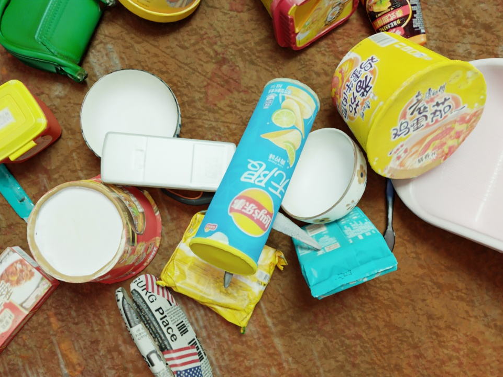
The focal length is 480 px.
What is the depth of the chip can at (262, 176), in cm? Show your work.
Edges: (305, 84), (217, 267)
True size parallel to the image plane ≈ 21.6 cm
Size in the image = √((305 - 217)² + (267 - 84)²) = 203 px
Depth = focal length · true size / size in the image = 480 · 21.6 / 203 = 51.1 cm
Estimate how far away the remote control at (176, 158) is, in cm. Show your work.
Edges: (101, 156), (227, 167)
True size parallel to the image plane ≈ 14.2 cm
Size in the image = √((227 - 101)² + (167 - 156)²) = 126 px
Depth = focal length · true size / size in the image = 480 · 14.2 / 126 = 54.1 cm
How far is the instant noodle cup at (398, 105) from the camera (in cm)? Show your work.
Edges: (330, 94), (486, 94)
True size parallel to the image plane ≈ 16.9 cm
Size in the image = 486 - 330 = 156 px
Depth = focal length · true size / size in the image = 480 · 16.9 / 156 = 52.0 cm
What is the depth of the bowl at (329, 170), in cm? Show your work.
Edges: (340, 130), (303, 222)
True size parallel to the image plane ≈ 11.7 cm
Size in the image = √((340 - 303)² + (222 - 130)²) = 99 px
Depth = focal length · true size / size in the image = 480 · 11.7 / 99 = 56.7 cm
